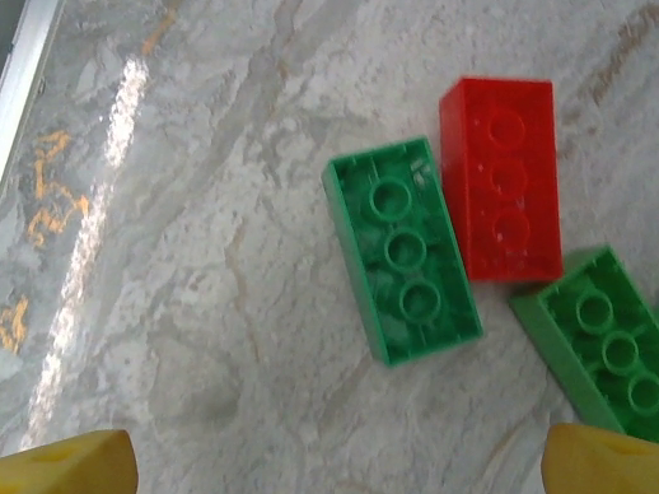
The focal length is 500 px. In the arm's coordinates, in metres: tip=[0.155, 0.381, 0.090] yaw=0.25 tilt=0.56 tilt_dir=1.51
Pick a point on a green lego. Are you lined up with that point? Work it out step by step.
Green lego: pixel (386, 199)
Going straight down, the gripper lands at: (298, 390)
Offset right in the picture ≈ 0.026 m
Offset up in the picture ≈ 0.061 m
Picture right, in the arm's axes = (cos(yaw), sin(yaw)) = (cos(0.25), sin(0.25)) = (0.969, 0.247)
Picture up, in the arm's axes = (-sin(yaw), cos(yaw)) = (-0.247, 0.969)
Move = offset right × picture right + offset up × picture up = 0.026 × (0.969, 0.247) + 0.061 × (-0.247, 0.969) = (0.010, 0.066) m
Goal = tip + move = (0.155, 0.381) + (0.010, 0.066) = (0.165, 0.447) m
Length of the move = √(0.010² + 0.066²) = 0.067 m
Lined up (within 0.02 m)? 0.067 ≥ 0.02, so no
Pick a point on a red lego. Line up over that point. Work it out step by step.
Red lego: pixel (499, 147)
Going straight down, the gripper lands at: (298, 390)
Offset right in the picture ≈ 0.062 m
Offset up in the picture ≈ 0.076 m
Picture right, in the arm's axes = (cos(yaw), sin(yaw)) = (cos(0.25), sin(0.25)) = (0.969, 0.247)
Picture up, in the arm's axes = (-sin(yaw), cos(yaw)) = (-0.247, 0.969)
Move = offset right × picture right + offset up × picture up = 0.062 × (0.969, 0.247) + 0.076 × (-0.247, 0.969) = (0.041, 0.089) m
Goal = tip + move = (0.155, 0.381) + (0.041, 0.089) = (0.196, 0.470) m
Length of the move = √(0.041² + 0.089²) = 0.098 m
Lined up already (within 0.02 m)? 0.098 ≥ 0.02, so no
